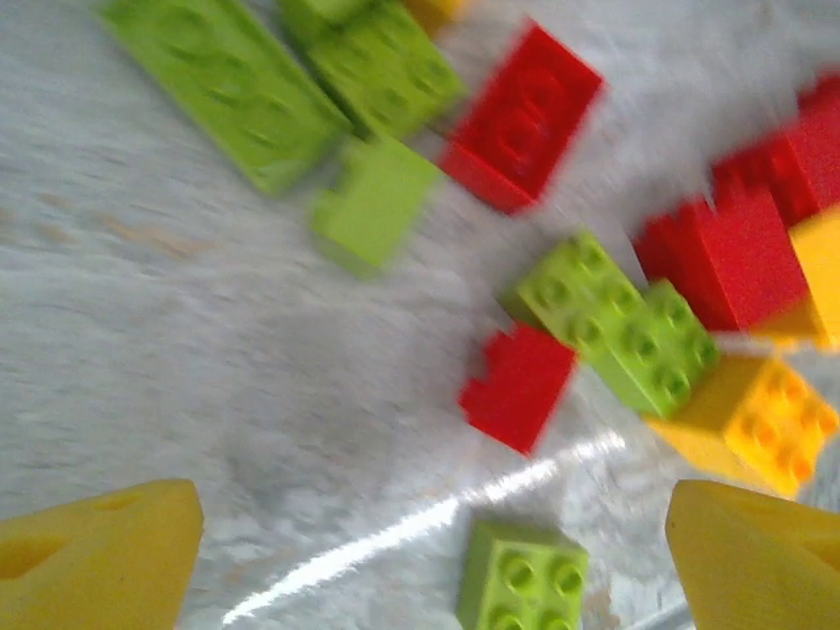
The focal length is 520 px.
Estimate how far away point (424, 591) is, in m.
0.161
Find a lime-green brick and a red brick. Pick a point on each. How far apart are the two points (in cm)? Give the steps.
Lime-green brick: at (521, 578), depth ≈ 14.9 cm
Red brick: at (519, 383), depth ≈ 14.0 cm
Difference in the image plane ≈ 5.8 cm
Depth difference = 14.9 - 14.0 = 0.9 cm
Distance = √(difference in the image plane² + depth difference²) = √(5.8² + 0.9²) = 5.9 cm
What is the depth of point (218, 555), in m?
0.147
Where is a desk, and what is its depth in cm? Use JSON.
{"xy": [198, 369], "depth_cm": 14.8}
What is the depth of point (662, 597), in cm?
18.1
